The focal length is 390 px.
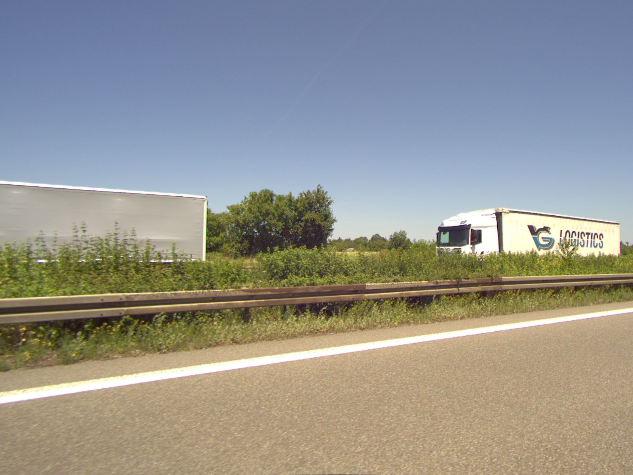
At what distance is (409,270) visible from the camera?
8869mm

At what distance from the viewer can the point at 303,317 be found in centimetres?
655

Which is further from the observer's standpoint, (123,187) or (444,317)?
(123,187)

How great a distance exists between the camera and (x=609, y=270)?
11990 millimetres

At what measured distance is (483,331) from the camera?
6.32m

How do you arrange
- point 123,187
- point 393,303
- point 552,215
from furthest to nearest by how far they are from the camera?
point 552,215
point 123,187
point 393,303

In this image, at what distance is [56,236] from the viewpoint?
648 cm

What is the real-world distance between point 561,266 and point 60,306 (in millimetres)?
12362

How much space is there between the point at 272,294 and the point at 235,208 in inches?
512

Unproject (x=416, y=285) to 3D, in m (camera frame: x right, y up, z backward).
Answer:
(2.10, -0.97, -8.05)

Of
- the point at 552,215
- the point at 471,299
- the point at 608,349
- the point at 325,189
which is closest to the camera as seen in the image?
the point at 608,349

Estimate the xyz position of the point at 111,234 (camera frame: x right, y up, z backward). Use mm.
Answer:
(-3383, 47, -6648)

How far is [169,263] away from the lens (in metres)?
7.36

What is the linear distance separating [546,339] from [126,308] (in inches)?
246

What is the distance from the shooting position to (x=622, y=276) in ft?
39.0

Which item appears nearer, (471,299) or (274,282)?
(274,282)

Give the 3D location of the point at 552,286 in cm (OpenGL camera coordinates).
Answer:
(666, -133, -1064)

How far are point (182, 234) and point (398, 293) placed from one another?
1268 cm

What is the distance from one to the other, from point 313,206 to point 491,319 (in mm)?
42204

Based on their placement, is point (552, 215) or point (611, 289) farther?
point (552, 215)

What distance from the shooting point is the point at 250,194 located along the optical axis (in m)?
50.1

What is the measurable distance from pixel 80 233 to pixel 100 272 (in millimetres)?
718

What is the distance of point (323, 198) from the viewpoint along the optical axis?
4932 centimetres
